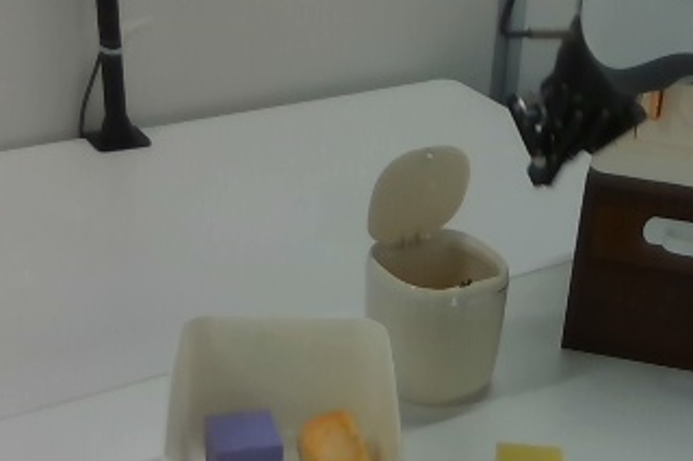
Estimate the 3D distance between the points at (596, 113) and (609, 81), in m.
0.065
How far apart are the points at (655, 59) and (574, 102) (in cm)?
23.3
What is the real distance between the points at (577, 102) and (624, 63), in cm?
21.5
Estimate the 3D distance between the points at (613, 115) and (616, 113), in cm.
1.3
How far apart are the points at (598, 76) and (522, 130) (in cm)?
8.1
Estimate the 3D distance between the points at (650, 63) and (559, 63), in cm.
22.0
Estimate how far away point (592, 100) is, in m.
1.028
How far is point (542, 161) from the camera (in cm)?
111.2
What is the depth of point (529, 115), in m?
1.052
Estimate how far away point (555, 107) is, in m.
1.051
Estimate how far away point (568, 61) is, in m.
1.025
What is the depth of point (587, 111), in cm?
106.9
